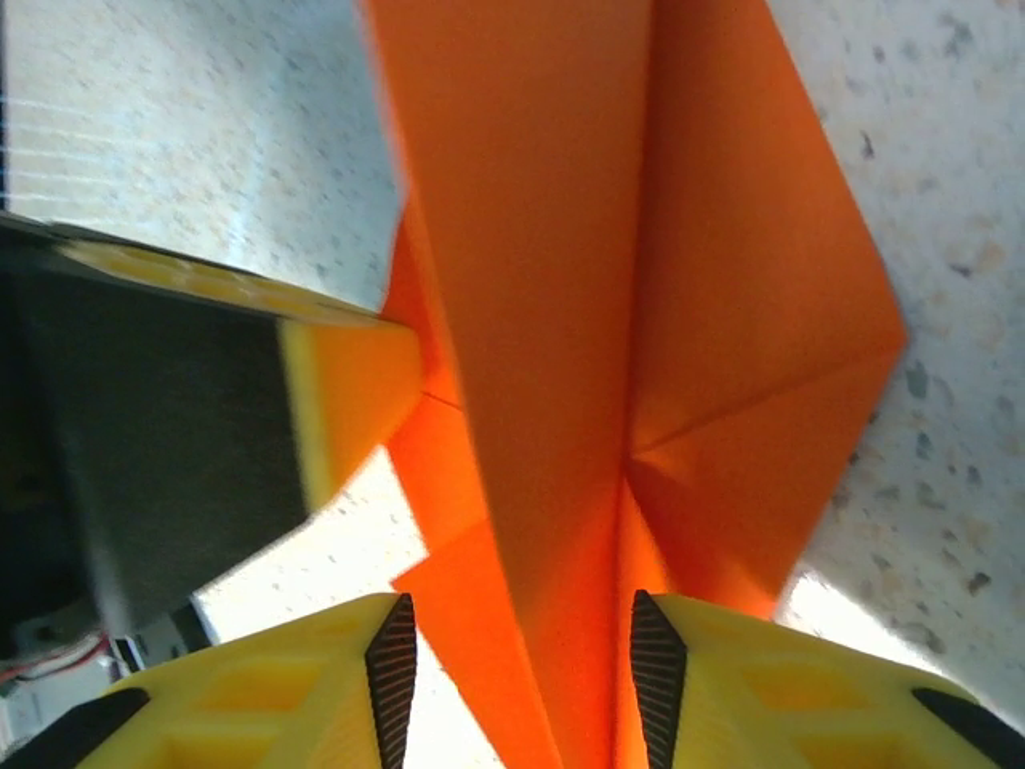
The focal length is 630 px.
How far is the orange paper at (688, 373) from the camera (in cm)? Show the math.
True size ~ 8.9 cm
Opposite edges: (427, 387), (892, 363)
Apparent size = sqrt((892 - 427)**2 + (387 - 363)**2) = 466 px
Depth = focal length * true size / apparent size = 630 * 8.9 / 466 = 12.0 cm
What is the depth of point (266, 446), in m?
0.101
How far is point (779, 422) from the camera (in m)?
0.103
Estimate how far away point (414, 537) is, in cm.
17.5
